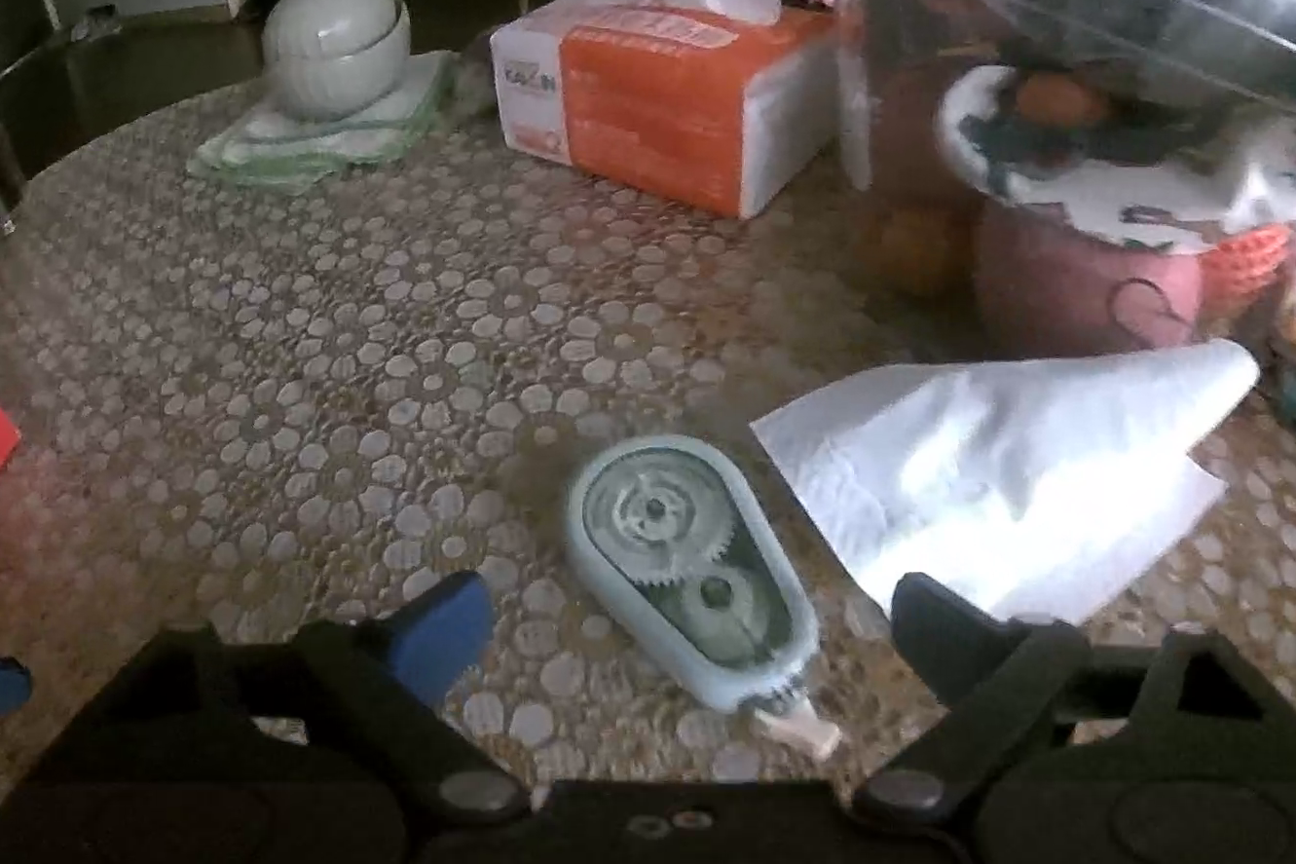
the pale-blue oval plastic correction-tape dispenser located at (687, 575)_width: 4.2 cm
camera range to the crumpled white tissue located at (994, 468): 17.7 cm
